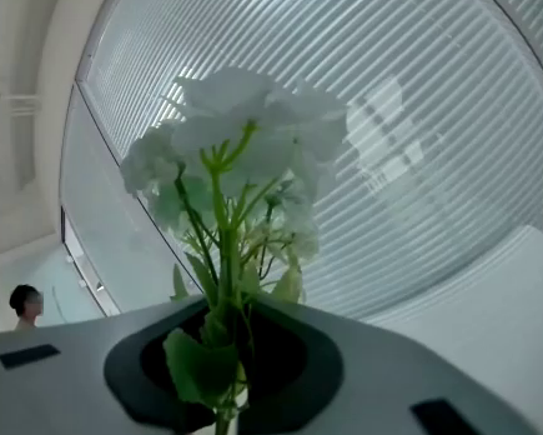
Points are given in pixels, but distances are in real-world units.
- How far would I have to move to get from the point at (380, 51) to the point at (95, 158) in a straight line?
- 109.7 centimeters
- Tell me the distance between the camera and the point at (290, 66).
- 30.8 centimeters
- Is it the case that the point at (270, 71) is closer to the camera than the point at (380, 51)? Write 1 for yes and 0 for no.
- 0
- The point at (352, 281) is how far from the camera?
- 42.7 centimeters
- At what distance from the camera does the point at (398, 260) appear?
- 37.3 centimeters
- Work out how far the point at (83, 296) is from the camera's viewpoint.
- 143.5 centimeters
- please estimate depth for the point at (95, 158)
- 63.0 centimeters
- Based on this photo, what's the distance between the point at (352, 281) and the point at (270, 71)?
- 49.2 centimeters
